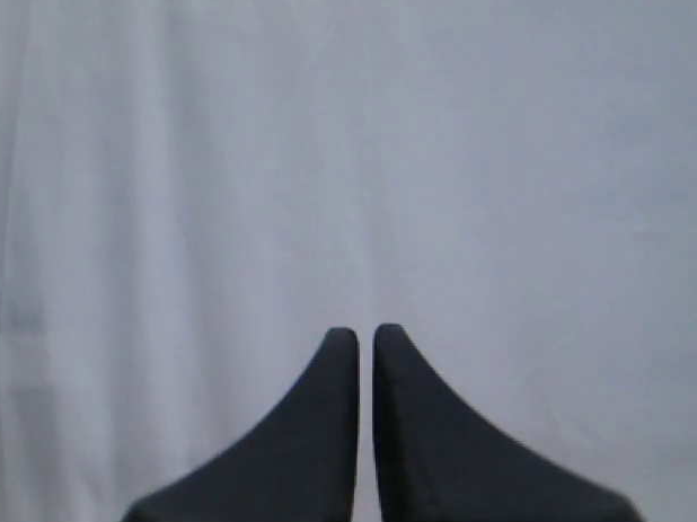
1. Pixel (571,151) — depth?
63.6cm.
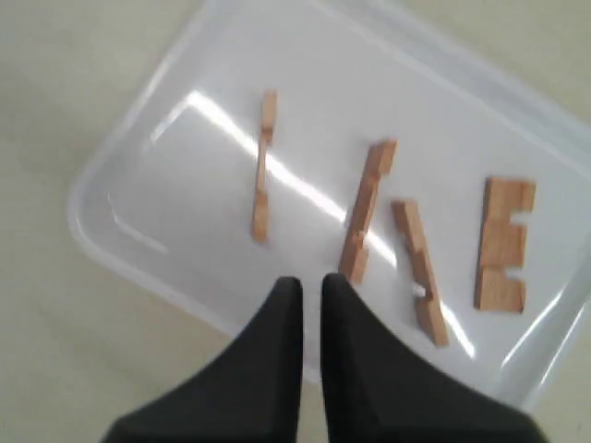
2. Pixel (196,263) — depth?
22.8cm.
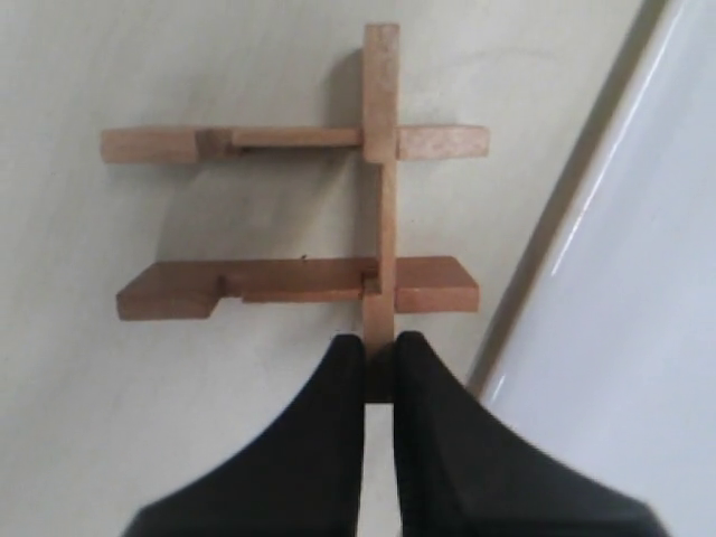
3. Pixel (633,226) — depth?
14.1cm.
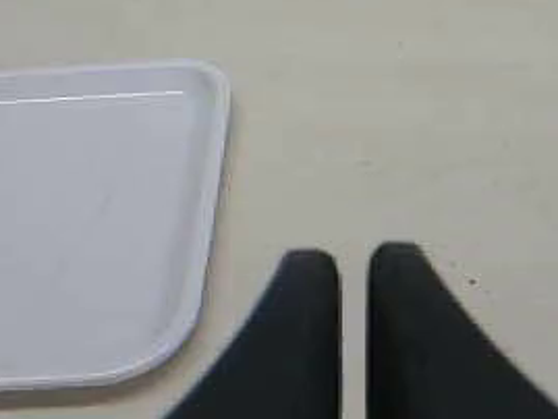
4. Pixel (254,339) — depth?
9.5cm.
